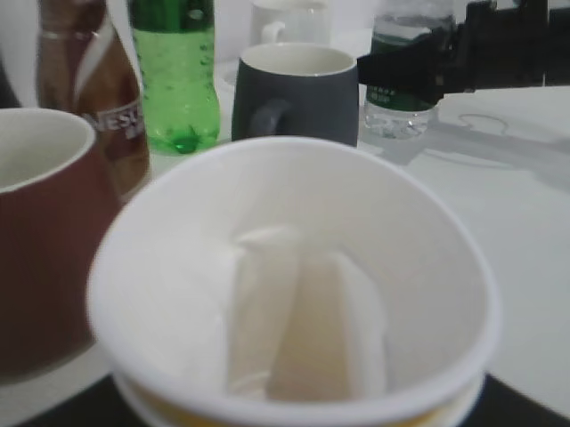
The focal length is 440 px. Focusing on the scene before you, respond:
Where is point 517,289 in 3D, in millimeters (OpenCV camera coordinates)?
(119, 47, 228)

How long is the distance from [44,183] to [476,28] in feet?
0.992

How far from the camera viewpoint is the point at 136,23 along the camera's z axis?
0.967 ft

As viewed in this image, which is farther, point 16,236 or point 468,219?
point 468,219

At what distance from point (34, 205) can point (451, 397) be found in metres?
0.135

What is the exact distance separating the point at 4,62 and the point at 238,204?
317 millimetres

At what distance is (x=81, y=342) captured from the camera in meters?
0.180

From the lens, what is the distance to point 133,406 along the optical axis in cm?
6.7

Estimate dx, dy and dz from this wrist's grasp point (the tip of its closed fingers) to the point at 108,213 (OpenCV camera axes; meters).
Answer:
(-0.073, -0.030, 0.055)

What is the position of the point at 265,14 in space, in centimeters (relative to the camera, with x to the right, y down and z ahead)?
(-1.8, -17.7, 42.3)

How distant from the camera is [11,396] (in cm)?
16.7

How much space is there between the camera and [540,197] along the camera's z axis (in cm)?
30.1

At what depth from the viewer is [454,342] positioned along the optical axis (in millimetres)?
79

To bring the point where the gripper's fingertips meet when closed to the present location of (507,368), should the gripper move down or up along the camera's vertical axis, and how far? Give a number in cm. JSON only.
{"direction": "down", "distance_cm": 3.7}

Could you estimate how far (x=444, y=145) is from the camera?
366 mm

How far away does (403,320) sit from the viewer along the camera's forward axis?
0.320 feet

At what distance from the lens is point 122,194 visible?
273 mm

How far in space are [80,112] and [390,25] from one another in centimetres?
24.0

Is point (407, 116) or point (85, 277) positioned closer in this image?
point (85, 277)

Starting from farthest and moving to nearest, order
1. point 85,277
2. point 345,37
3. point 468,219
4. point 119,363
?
point 345,37, point 468,219, point 85,277, point 119,363

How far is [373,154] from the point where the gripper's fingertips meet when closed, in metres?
0.250

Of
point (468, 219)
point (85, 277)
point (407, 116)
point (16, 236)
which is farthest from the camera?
point (407, 116)

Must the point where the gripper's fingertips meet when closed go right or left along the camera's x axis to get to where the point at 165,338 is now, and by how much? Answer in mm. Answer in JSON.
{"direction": "left", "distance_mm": 27}

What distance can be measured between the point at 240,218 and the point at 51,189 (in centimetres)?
7.9

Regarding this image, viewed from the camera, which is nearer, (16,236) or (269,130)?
(16,236)

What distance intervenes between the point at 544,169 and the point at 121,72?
30.6 centimetres

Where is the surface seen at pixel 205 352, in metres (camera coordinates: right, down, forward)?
(-0.019, 0.036, 0.103)
